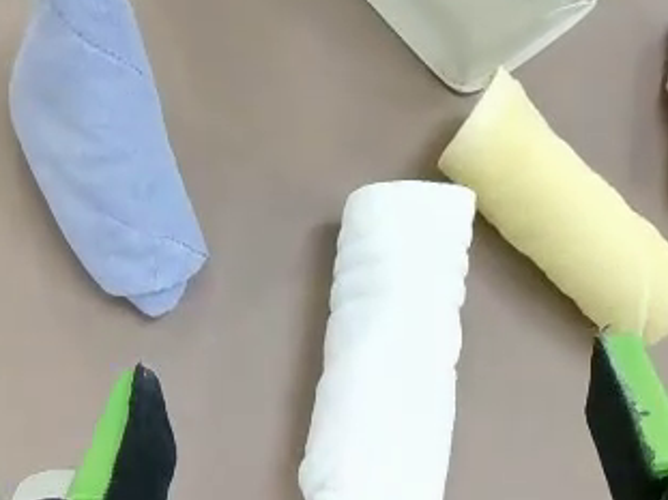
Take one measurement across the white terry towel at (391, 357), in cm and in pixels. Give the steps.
Actual span ≈ 7.9 cm
Edges: (325, 348), (455, 367)
Span in the image = sqrt((455 - 325)^2 + (367 - 348)^2) = 131 px
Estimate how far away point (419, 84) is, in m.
0.612
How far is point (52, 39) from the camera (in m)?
0.402
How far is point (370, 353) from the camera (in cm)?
43.8
